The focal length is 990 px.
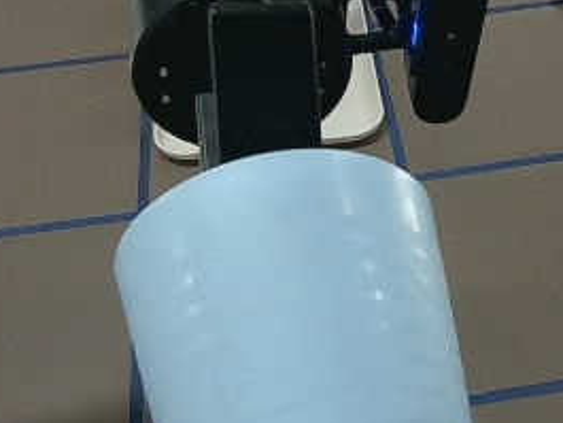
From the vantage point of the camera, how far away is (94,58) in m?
1.074

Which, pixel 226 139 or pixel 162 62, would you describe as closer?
pixel 226 139

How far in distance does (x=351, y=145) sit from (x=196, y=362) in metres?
0.689

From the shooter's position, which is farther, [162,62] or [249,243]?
[162,62]

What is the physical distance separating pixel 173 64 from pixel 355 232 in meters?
0.103

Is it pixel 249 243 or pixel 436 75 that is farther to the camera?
pixel 436 75

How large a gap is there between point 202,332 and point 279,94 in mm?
73

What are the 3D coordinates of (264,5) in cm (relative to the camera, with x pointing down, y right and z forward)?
(-6.0, -0.5, 28.7)

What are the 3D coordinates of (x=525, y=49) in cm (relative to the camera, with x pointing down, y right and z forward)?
(-16.8, 25.4, 100.5)

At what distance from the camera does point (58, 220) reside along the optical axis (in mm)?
911

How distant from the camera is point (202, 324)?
0.859 feet

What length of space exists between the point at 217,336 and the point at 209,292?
1.2 centimetres

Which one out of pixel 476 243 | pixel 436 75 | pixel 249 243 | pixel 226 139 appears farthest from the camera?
pixel 476 243

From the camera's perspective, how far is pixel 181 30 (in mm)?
324

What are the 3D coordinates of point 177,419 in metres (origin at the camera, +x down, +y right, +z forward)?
(0.055, -0.027, 0.265)

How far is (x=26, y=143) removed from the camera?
99.2cm

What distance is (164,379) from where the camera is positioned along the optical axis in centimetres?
27.0

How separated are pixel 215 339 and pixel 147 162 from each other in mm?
705

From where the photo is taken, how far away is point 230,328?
0.846ft

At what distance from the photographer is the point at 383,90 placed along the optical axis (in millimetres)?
983

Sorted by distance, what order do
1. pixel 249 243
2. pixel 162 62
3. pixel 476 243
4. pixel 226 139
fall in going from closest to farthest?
pixel 249 243 → pixel 226 139 → pixel 162 62 → pixel 476 243

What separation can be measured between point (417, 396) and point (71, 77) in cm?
86.2

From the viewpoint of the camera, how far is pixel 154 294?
27.5cm
